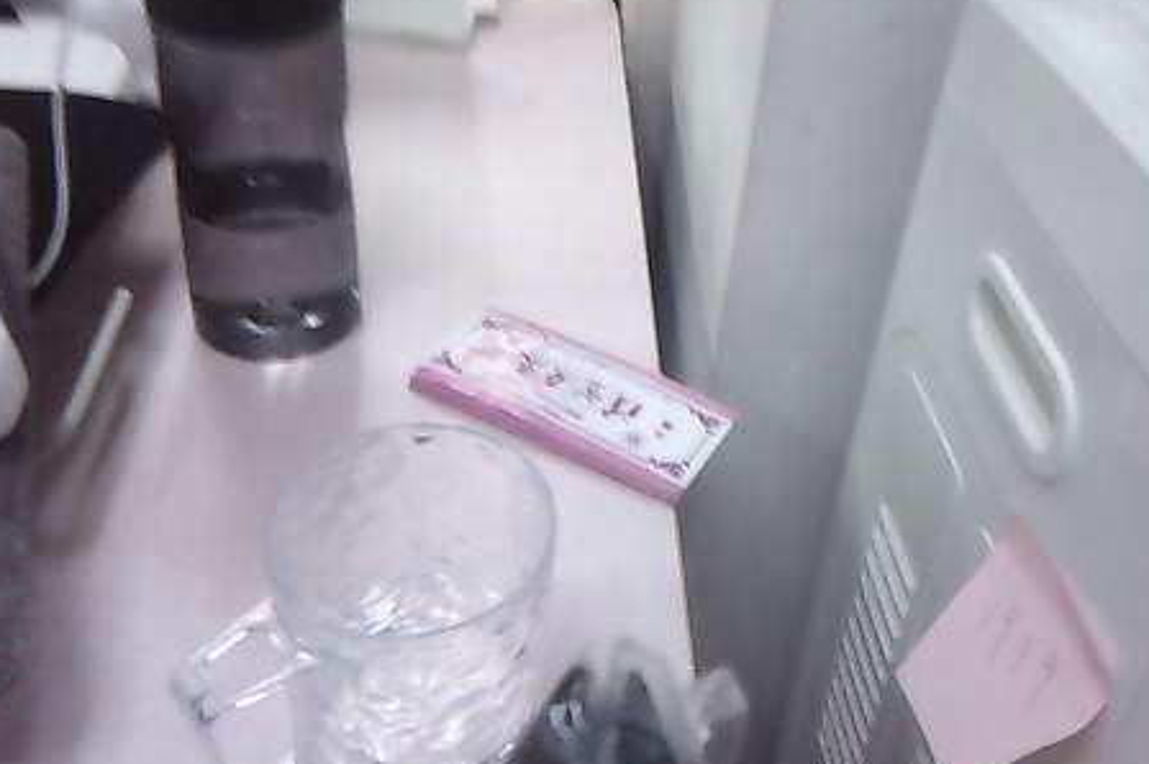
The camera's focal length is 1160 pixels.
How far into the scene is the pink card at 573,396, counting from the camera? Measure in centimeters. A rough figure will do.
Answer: roughly 50 centimeters
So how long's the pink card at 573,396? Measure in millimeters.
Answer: roughly 130 millimeters
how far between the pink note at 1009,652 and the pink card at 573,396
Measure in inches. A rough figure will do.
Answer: roughly 8 inches
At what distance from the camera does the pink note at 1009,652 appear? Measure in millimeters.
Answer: roughly 379 millimeters
